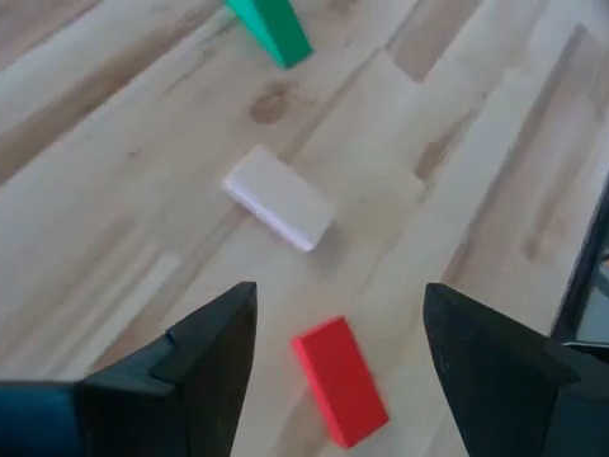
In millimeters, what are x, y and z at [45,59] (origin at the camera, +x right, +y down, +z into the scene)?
(-138, -90, 219)

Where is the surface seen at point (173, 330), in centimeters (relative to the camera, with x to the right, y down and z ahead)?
(-2.4, 1.9, 7.6)

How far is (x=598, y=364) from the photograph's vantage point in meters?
0.07

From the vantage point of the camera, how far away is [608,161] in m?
0.36

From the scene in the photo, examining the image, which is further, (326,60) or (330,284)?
(326,60)

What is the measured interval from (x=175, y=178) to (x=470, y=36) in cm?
27.2

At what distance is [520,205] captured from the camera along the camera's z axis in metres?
0.31

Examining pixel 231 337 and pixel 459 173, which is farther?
pixel 459 173

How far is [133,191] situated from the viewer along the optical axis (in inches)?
8.56

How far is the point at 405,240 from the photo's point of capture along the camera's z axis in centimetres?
26.8

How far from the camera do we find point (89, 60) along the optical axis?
0.23 meters

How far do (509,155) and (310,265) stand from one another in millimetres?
194

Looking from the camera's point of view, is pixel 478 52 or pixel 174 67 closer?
pixel 174 67

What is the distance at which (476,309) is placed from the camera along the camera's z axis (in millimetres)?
88

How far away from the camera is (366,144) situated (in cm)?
27.6

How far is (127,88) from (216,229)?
0.09m

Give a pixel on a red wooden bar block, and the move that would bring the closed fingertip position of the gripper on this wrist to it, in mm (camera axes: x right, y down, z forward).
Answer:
(340, 378), offset (7, 59, 105)

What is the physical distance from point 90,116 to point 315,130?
0.424ft
